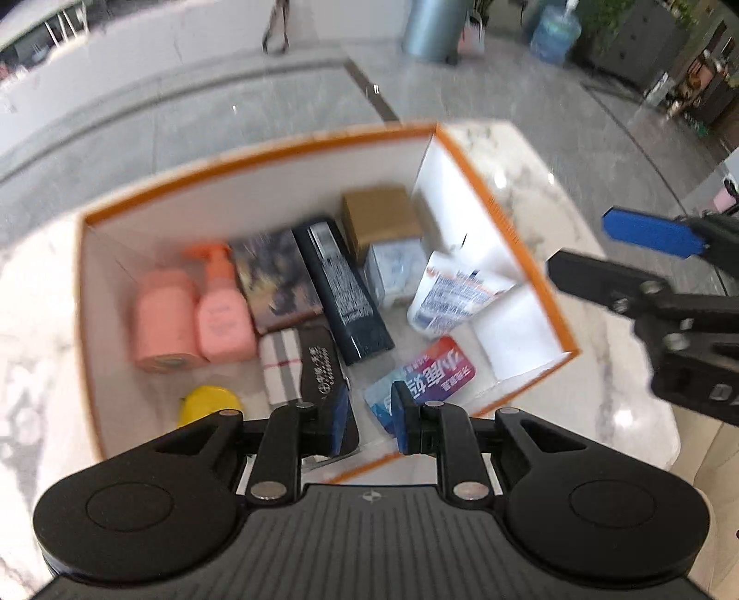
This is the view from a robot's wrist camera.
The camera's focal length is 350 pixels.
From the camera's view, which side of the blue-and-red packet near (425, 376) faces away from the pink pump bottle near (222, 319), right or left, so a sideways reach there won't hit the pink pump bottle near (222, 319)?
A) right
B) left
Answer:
A
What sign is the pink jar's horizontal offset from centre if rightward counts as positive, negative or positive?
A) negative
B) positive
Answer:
A
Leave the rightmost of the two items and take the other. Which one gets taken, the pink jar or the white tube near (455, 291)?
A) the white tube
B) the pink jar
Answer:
B
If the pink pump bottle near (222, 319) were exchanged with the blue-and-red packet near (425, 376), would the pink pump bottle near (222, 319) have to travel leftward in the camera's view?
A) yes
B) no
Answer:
B
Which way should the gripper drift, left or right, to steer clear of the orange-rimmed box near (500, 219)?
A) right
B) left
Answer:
B
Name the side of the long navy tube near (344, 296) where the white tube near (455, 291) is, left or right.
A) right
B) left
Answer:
A
